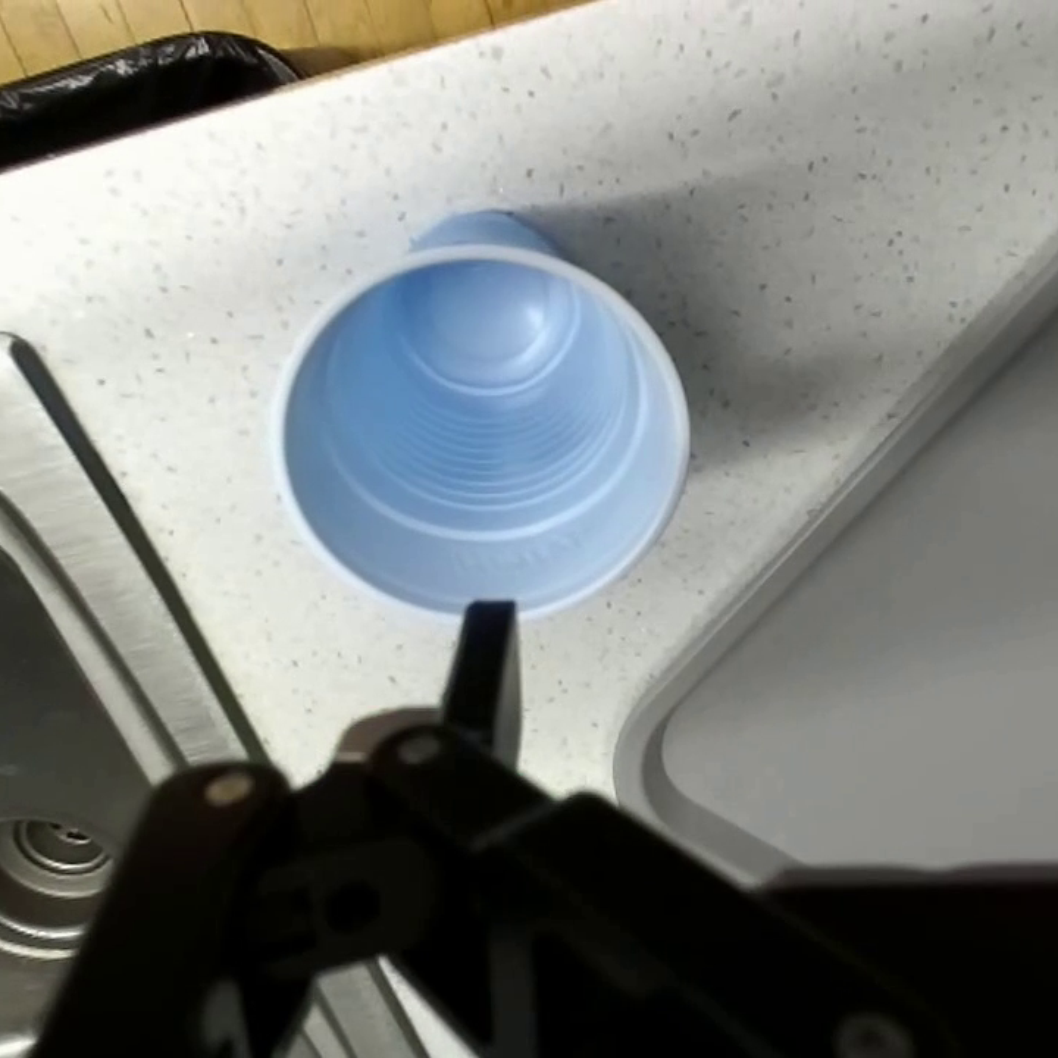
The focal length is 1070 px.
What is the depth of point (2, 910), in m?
0.64
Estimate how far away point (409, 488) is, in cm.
28.9
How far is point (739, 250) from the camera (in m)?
0.34
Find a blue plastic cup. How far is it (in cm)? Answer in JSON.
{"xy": [485, 438], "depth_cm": 32.7}
